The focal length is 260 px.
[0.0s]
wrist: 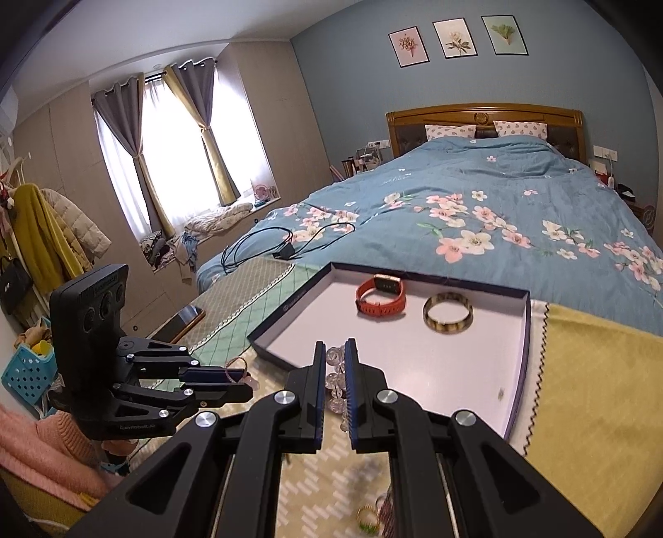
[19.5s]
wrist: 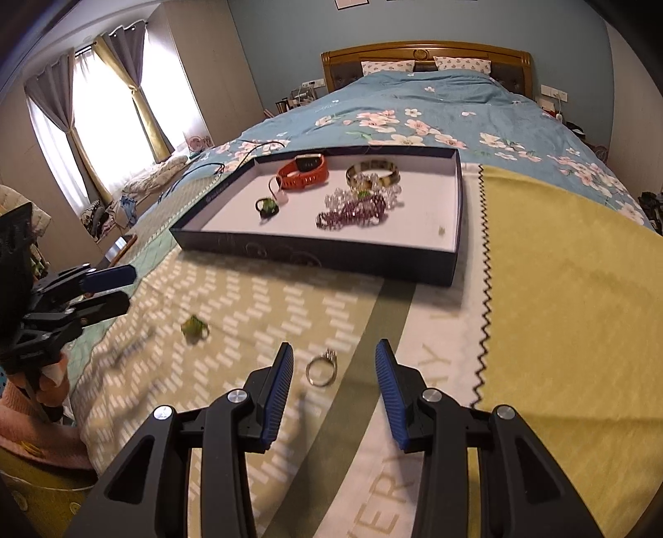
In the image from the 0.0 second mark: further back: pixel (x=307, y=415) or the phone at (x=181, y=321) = phone at (x=181, y=321)
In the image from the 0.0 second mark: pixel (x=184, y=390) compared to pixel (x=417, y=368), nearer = pixel (x=184, y=390)
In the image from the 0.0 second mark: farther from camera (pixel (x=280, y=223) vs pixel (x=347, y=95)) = pixel (x=347, y=95)
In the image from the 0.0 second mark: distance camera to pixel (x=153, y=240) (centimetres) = 173.1
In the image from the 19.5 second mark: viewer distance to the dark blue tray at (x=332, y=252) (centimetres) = 17.6
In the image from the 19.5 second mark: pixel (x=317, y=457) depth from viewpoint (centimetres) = 10.8
